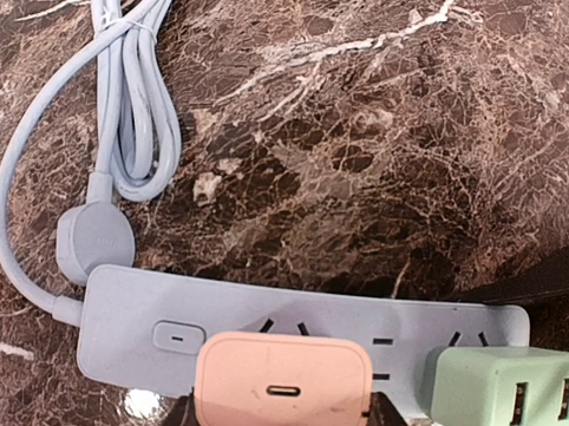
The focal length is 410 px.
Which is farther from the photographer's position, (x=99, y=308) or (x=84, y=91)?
(x=84, y=91)

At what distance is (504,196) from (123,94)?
0.192 metres

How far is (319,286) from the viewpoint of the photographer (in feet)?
0.570

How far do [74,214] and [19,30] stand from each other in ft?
0.588

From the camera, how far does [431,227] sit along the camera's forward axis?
179mm

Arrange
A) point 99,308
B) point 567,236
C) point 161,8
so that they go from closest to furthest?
point 99,308, point 567,236, point 161,8

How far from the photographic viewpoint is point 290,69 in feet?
0.668

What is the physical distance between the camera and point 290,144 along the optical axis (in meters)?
0.192

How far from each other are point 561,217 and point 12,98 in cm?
32.5

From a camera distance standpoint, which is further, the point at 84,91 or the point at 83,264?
the point at 84,91

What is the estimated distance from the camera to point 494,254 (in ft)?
0.573

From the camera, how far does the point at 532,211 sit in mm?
179

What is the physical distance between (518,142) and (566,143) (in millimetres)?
34

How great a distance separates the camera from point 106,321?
13.8cm

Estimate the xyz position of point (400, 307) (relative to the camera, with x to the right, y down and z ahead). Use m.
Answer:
(0.042, 0.034, 0.140)

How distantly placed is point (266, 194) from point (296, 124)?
0.038 m

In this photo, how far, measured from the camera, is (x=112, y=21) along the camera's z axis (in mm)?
185

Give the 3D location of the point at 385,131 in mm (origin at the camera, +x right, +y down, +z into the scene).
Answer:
(50, -40, 192)

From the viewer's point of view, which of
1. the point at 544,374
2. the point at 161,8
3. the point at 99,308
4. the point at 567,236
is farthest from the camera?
the point at 161,8

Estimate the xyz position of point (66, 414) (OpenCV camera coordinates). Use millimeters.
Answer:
(-104, 98, 159)

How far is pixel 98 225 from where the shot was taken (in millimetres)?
158

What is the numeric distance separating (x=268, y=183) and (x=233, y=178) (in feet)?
0.055

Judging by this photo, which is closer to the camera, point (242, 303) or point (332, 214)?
point (242, 303)
